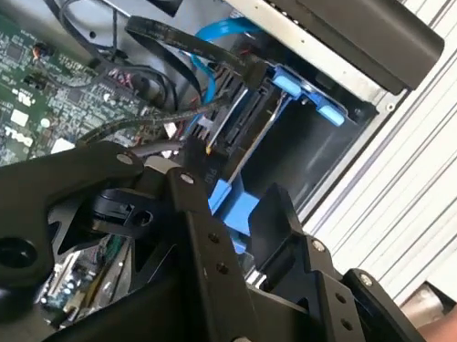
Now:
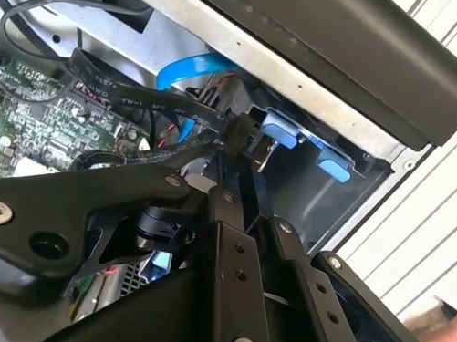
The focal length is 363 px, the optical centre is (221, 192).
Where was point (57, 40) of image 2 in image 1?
[93, 36]
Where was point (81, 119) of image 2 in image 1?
[112, 103]
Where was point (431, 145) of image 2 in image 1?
[406, 90]
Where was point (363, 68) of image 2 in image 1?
[350, 26]
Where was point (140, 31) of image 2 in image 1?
[172, 15]
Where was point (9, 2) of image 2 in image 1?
[56, 3]
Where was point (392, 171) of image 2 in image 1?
[377, 113]
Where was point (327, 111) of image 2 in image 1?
[324, 61]
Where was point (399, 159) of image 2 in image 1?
[382, 102]
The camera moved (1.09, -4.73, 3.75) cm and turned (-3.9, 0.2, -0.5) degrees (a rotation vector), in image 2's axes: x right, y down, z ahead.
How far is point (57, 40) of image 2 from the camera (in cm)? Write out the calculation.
Same point in image 1: (93, 36)
Lens distortion: small
With the camera's turn undone = (93, 36) rotated by (3.9, -0.2, 0.5) degrees = (89, 4)
Parallax in y = 4 − 40 = -36 px
Pixels from centre = 4 − 192 = -188 px
Depth = (focal length × move down − pixels from centre × move ahead) / parallax = (363 × (-4.73) − (-188) × 3.75) / (-36) = (-1716.99 − (-705)) / (-36) = -1011.99 / (-36) = 28.1 cm
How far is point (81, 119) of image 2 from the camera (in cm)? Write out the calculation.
Same point in image 1: (112, 103)
Lens distortion: small
With the camera's turn undone = (112, 103) rotated by (3.9, -0.2, 0.5) degrees = (109, 75)
Parallax in y = 75 − 119 = -44 px
Pixels from centre = 75 − 192 = -117 px
Depth = (focal length × move down − pixels from centre × move ahead) / parallax = (363 × (-4.73) − (-117) × 3.75) / (-44) = (-1716.99 − (-438.75)) / (-44) = -1278.24 / (-44) = 29.1 cm
